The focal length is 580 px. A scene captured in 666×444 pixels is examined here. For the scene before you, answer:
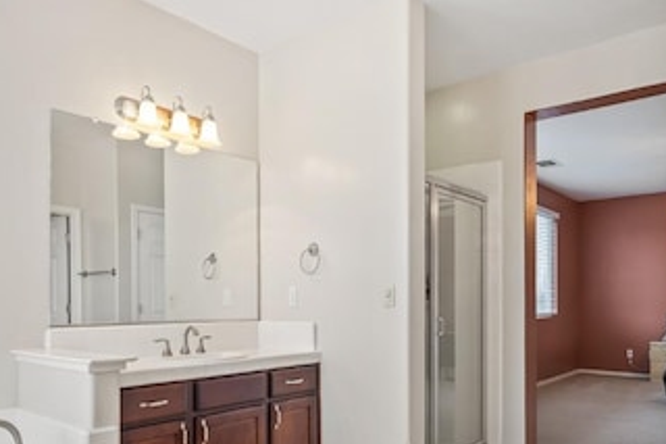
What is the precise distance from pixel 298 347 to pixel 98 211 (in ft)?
4.25

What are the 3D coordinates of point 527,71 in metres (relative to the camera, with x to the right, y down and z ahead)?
(1.28, -0.96, 3.92)

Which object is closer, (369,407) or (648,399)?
(369,407)

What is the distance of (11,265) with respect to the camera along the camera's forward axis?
2567mm

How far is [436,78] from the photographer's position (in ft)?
13.8

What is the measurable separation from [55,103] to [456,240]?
2.36m

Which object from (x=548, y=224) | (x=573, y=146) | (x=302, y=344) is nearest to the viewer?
(x=302, y=344)

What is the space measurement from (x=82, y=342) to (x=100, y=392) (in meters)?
0.73

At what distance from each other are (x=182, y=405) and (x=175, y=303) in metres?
0.76

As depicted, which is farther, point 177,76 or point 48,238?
point 177,76

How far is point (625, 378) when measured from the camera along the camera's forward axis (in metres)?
7.71

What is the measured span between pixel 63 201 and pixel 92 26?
875 mm

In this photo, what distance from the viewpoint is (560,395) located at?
651 cm

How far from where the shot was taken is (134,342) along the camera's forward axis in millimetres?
2991

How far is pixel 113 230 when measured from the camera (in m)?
2.99

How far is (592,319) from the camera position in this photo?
840cm

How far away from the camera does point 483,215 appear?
3.99m

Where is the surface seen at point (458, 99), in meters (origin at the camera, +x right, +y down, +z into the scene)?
(0.91, -0.85, 4.28)

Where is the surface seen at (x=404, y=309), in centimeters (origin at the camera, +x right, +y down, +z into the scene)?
(37, 45, 289)

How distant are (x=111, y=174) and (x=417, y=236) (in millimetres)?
1570

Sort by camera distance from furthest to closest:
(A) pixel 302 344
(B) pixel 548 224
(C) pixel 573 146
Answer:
(B) pixel 548 224 → (C) pixel 573 146 → (A) pixel 302 344

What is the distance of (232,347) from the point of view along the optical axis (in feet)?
11.2

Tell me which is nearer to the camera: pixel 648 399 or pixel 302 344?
pixel 302 344
